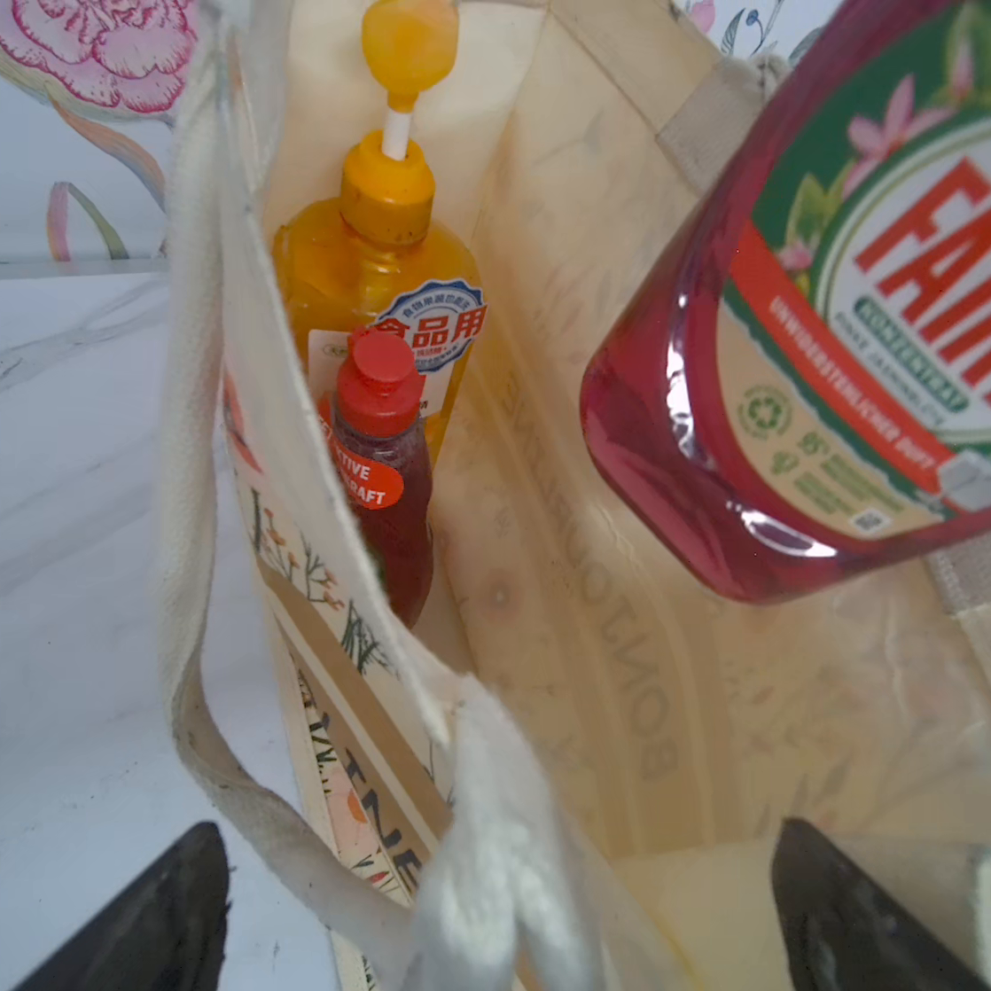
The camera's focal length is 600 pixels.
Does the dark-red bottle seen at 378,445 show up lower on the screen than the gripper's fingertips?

no

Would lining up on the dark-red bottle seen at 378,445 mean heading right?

no

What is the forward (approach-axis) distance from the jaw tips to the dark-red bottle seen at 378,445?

0.135 meters

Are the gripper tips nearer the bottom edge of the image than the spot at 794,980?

no

